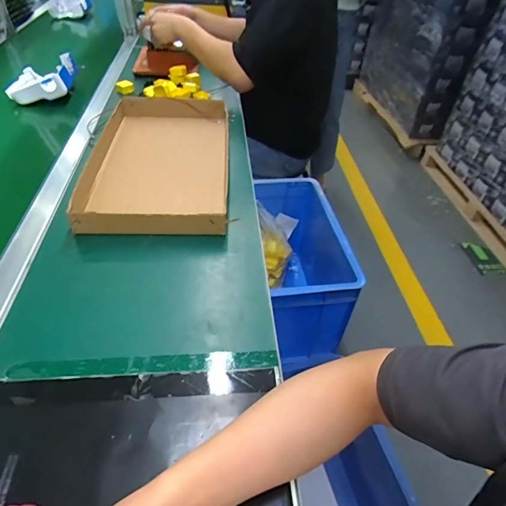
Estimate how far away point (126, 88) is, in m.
1.010
